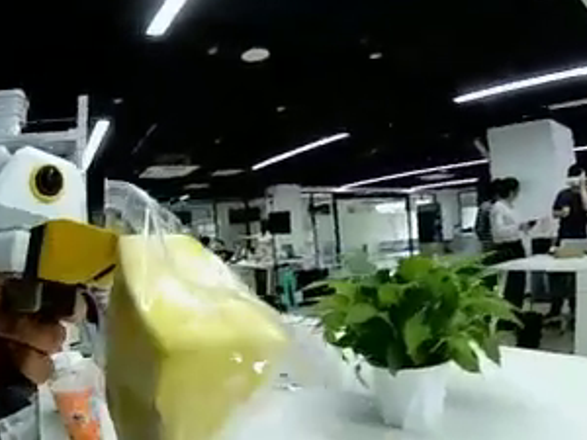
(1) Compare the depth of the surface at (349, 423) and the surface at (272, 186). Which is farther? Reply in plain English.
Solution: The surface at (272, 186) is further away.
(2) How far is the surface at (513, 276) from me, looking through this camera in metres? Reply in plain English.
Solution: I'd say 3.37 metres.
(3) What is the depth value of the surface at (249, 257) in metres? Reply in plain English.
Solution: Close to 5.85 metres.
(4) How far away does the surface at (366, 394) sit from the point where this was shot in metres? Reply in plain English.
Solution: It's about 0.88 metres away.
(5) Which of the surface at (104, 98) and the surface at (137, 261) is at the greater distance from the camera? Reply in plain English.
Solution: The surface at (104, 98), I'd say.
